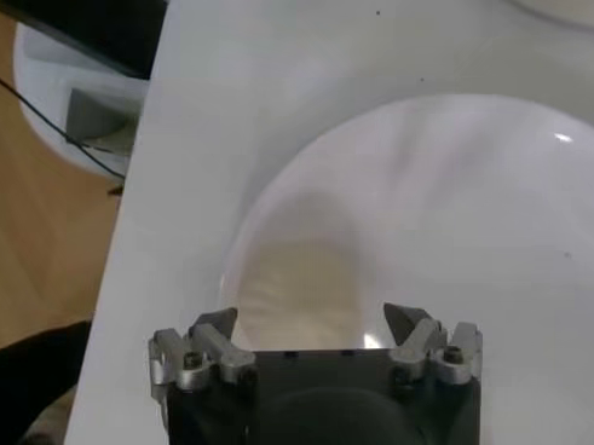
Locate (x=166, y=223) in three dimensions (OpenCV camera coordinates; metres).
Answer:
(-0.098, 0.001, 0.301)

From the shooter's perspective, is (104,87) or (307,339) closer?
(307,339)

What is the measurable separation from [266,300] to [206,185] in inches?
3.81

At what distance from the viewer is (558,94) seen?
27.2 cm

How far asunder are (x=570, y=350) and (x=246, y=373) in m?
0.231

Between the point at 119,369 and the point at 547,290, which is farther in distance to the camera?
the point at 119,369

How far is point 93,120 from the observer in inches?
36.25

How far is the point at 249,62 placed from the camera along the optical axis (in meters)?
0.300

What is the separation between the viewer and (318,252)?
275 mm

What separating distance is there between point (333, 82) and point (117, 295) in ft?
0.742

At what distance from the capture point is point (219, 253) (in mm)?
294

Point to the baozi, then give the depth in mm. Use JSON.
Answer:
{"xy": [299, 272], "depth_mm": 275}

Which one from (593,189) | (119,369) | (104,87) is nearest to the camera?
(593,189)

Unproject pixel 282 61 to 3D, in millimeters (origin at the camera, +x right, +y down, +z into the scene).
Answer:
(-11, -119, 297)

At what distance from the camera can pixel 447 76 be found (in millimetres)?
282

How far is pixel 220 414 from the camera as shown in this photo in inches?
5.03

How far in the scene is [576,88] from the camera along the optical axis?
0.889ft

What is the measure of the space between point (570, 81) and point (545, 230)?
105 mm
